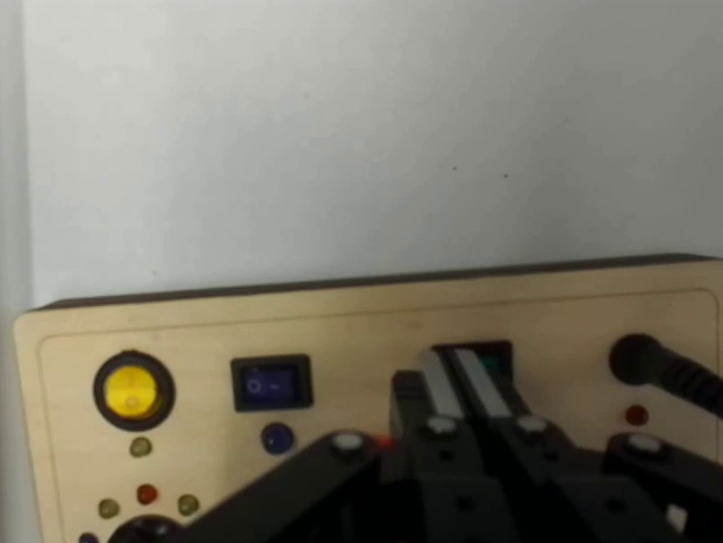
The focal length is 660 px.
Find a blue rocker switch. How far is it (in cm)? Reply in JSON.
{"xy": [272, 386], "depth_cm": 17.3}
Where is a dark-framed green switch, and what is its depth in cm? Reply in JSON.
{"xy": [492, 363], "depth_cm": 16.9}
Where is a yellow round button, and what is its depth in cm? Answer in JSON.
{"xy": [130, 394], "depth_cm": 17.6}
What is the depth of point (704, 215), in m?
0.189
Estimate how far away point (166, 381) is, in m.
0.175
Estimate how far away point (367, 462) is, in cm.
11.6
